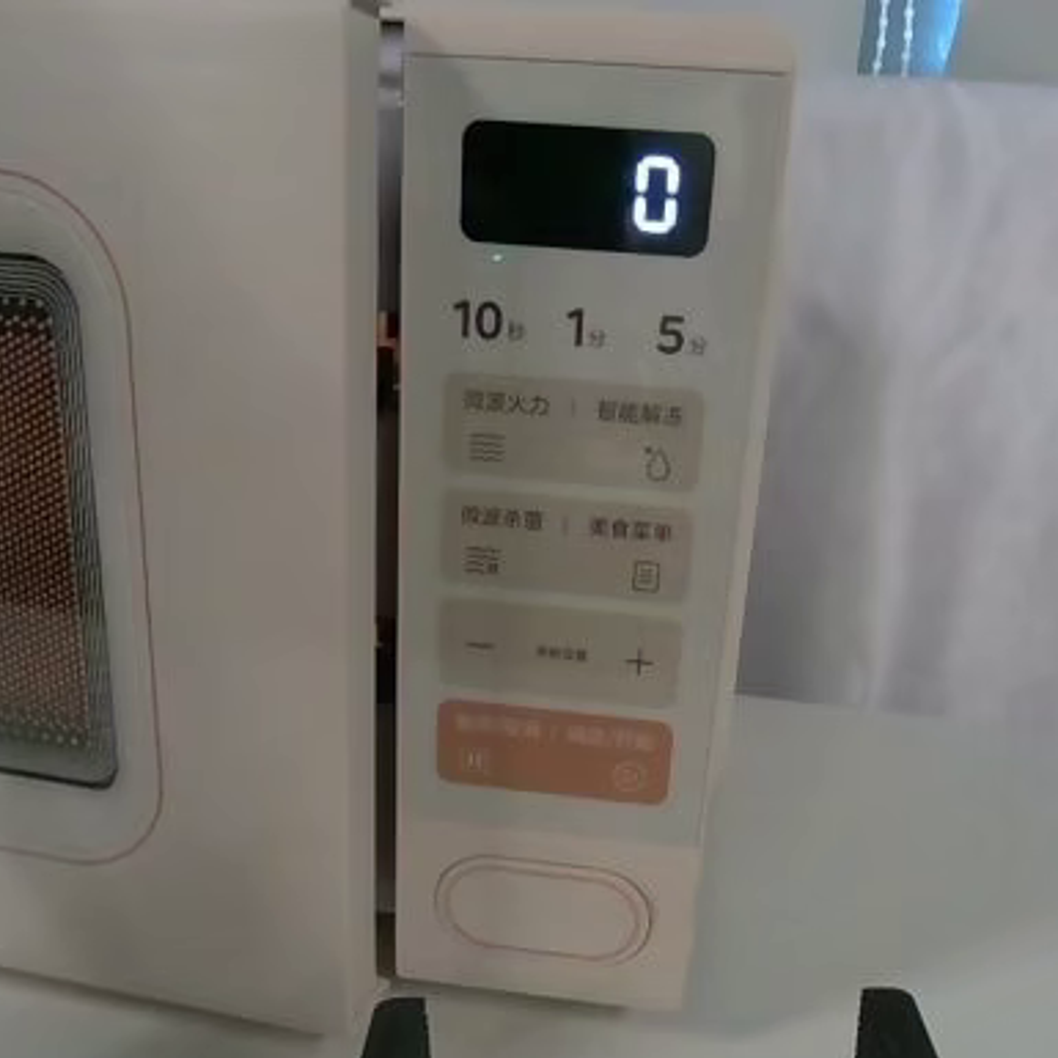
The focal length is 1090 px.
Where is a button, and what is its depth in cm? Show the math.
Location: (548, 908)
Edge pixels: (437, 895), (649, 922)
Size in pixels = sqrt((649 - 437)**2 + (922 - 895)**2) = 214 px
Actual size ~ 5.7 cm
Depth = focal length * actual size / size in pixels = 1090 * 5.7 / 214 = 29.0 cm
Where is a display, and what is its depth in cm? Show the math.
Location: (542, 185)
Edge pixels: (463, 179), (710, 196)
Size in pixels = sqrt((710 - 463)**2 + (196 - 179)**2) = 248 px
Actual size ~ 5.2 cm
Depth = focal length * actual size / size in pixels = 1090 * 5.2 / 248 = 22.9 cm
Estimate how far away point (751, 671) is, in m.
0.633
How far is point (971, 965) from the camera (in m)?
0.350
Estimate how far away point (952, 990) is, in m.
0.337
